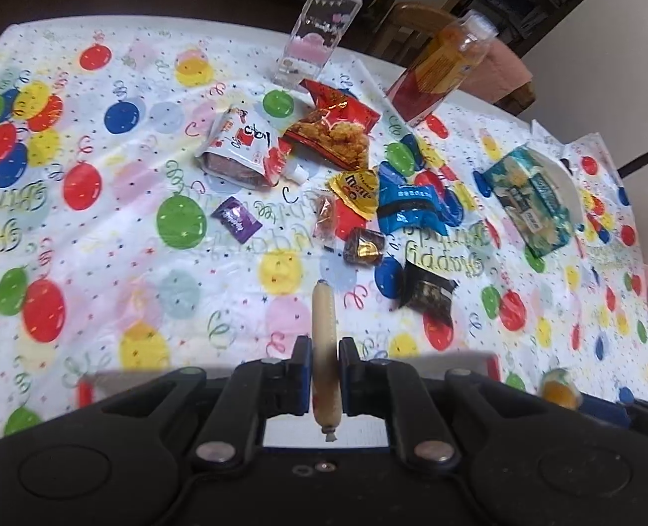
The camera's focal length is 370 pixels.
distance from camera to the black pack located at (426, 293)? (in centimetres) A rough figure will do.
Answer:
36cm
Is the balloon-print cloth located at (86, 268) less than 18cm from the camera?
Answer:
no
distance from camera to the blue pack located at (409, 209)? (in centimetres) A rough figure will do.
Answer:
39cm
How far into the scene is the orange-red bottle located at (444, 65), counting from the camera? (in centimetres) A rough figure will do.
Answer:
39cm
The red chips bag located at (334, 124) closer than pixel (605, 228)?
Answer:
yes
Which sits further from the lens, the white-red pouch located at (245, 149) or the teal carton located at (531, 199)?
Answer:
the teal carton
